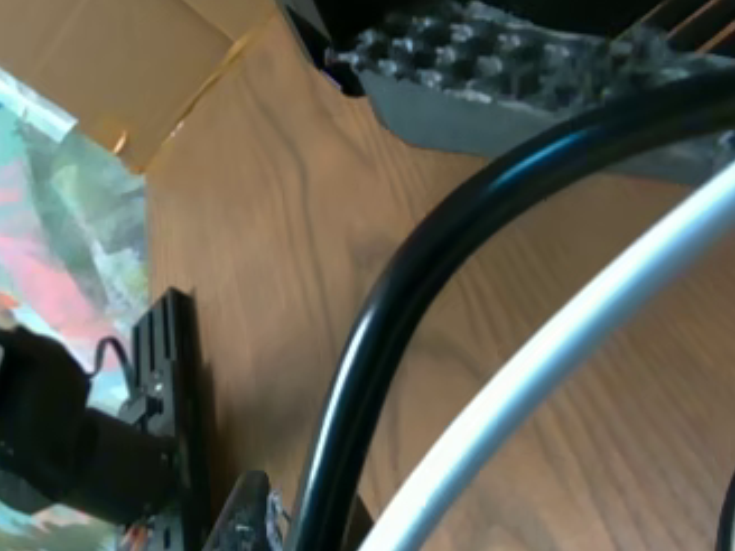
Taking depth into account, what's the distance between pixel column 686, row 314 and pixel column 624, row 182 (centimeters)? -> About 8cm.
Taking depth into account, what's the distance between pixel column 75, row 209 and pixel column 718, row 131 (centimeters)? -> About 102cm.
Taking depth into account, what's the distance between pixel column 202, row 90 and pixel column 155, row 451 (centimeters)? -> About 57cm.
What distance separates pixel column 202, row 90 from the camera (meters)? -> About 0.90m.
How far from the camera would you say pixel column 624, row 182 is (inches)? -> About 14in.
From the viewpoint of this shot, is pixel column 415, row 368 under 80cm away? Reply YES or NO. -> YES.
